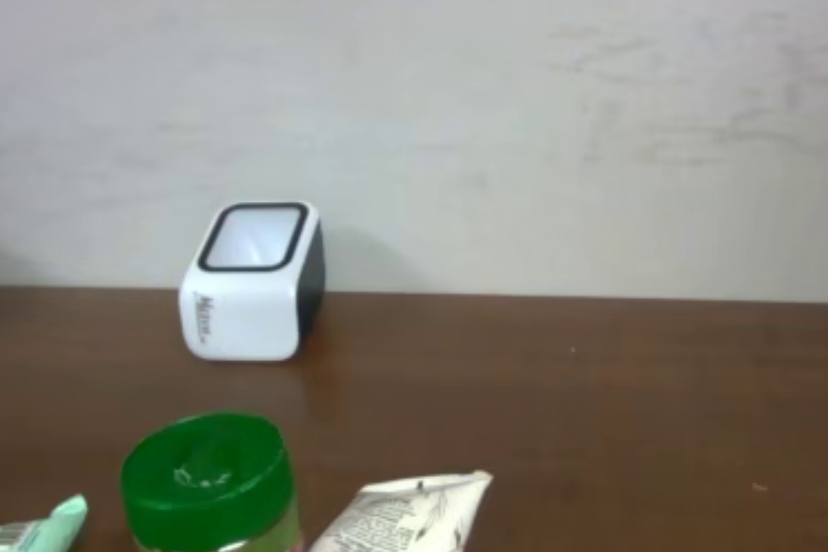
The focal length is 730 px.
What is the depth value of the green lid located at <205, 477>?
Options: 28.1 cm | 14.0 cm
28.1 cm
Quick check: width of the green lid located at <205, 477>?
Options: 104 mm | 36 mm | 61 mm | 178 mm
61 mm
